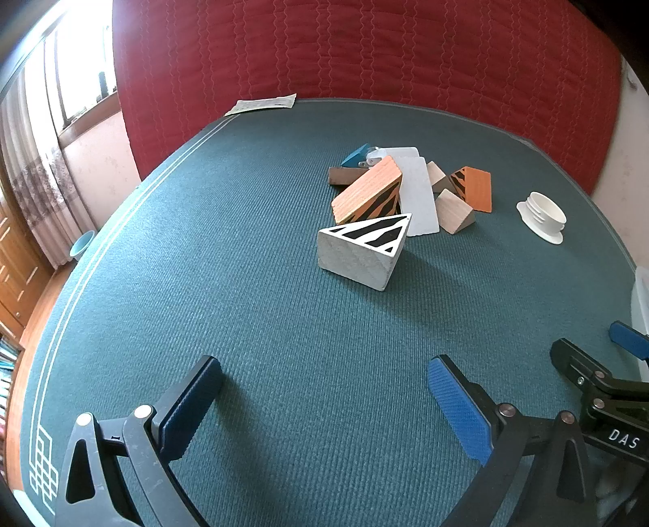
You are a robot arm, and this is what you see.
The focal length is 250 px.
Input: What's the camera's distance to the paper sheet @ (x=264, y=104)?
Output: roughly 454 millimetres
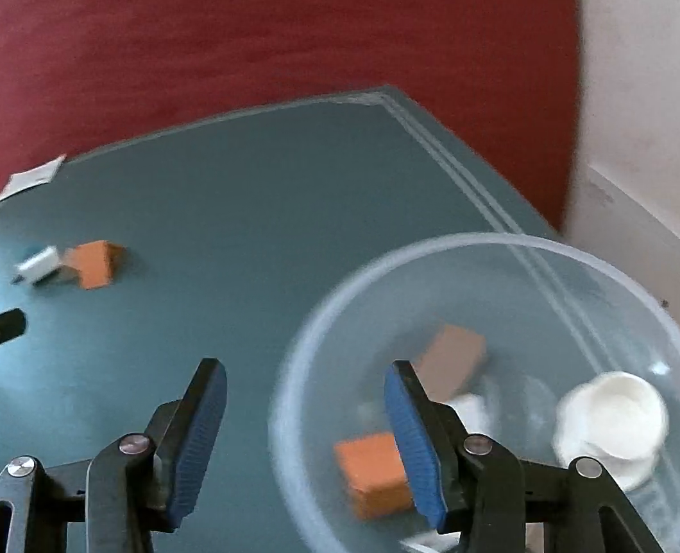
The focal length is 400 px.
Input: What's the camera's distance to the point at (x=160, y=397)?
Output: roughly 216 millimetres
